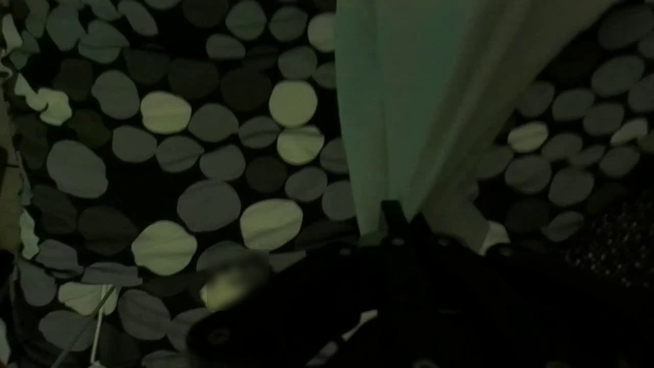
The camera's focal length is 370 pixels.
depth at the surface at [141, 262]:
52.6 centimeters
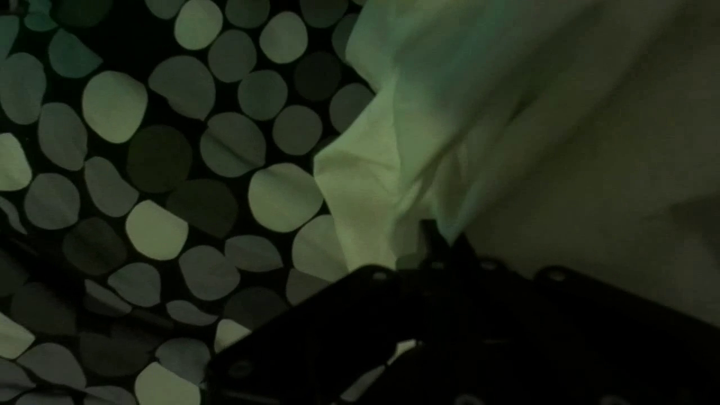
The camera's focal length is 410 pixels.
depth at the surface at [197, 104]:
25.6 centimeters
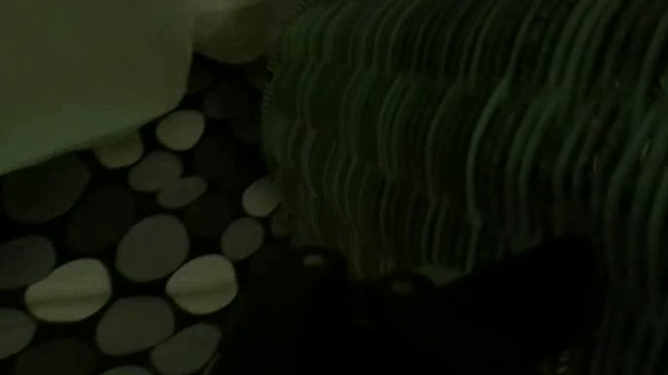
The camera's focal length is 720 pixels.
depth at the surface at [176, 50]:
38.6 centimeters
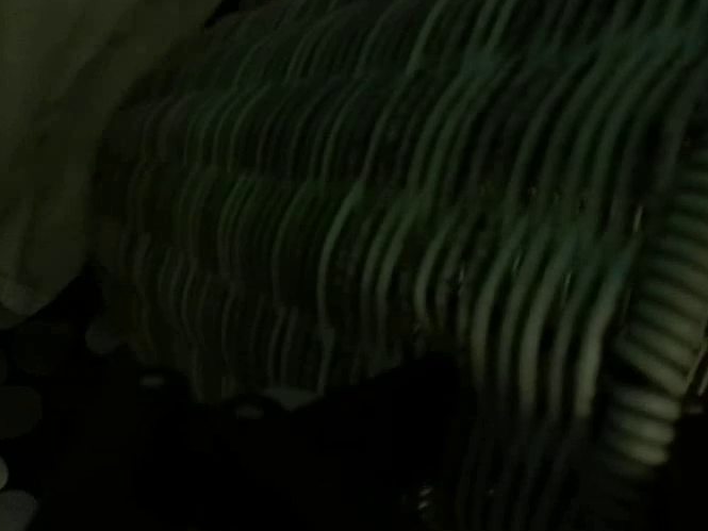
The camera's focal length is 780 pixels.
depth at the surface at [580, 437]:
11.8 centimeters
